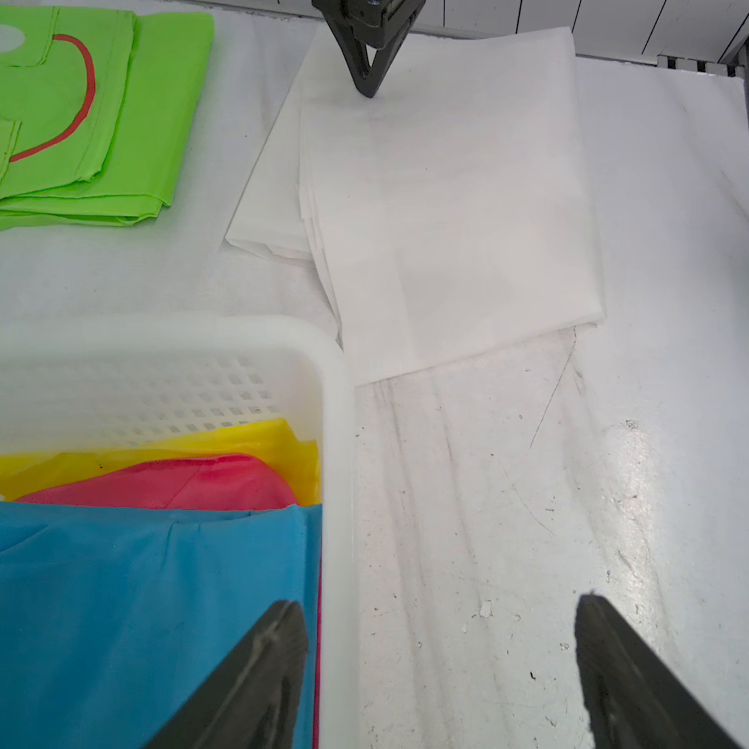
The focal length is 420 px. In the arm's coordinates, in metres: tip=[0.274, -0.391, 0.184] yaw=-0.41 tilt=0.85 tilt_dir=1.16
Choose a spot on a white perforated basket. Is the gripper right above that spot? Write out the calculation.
White perforated basket: pixel (217, 362)
Where the gripper would land: (421, 575)
Gap right in the picture ≈ -0.100 m
Gap up in the picture ≈ 0.092 m
Picture right, in the arm's axes = (cos(yaw), sin(yaw)) = (cos(-0.41), sin(-0.41)) = (0.917, -0.399)
Picture up, in the arm's axes = (-sin(yaw), cos(yaw)) = (0.399, 0.917)
Move = gap right × picture right + gap up × picture up = -0.100 × (0.917, -0.399) + 0.092 × (0.399, 0.917) = (-0.055, 0.124) m
New position = tip + move = (0.274, -0.391) + (-0.055, 0.124) = (0.219, -0.267) m
Length of the move = √((-0.055)² + 0.124²) = 0.136 m
Lined up (within 0.02 m)? 0.136 ≥ 0.02, so no
